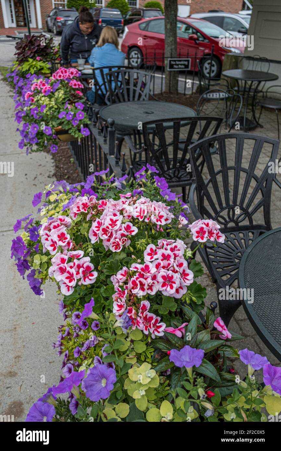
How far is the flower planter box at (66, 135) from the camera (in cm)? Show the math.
Edge pixels: (55, 127), (73, 141)
True size ≈ 24.1 cm
Size in pixels = √((73 − 55)² + (141 − 127)²) = 23 px
Focal length ≈ 350 px
Distance = focal length × true size ÷ size in pixels = 350 × 24.1 ÷ 23 = 366.7 cm
